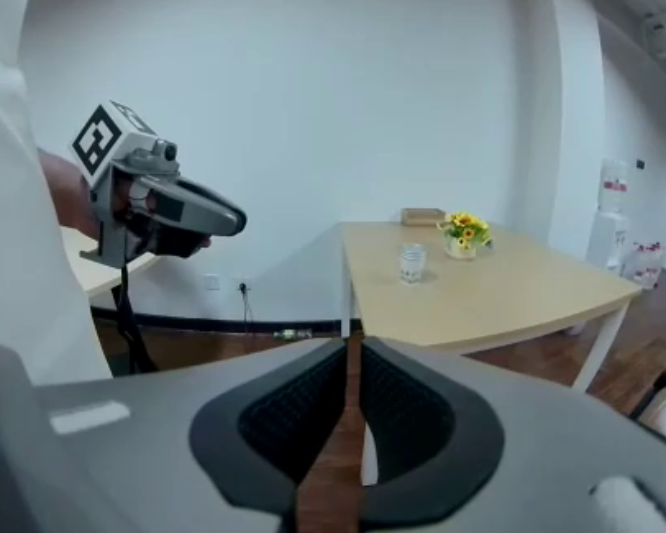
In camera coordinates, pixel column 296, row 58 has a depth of 100.9 centimetres.
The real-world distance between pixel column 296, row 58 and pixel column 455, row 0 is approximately 105.7 centimetres.
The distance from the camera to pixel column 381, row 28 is 94.1 centimetres.
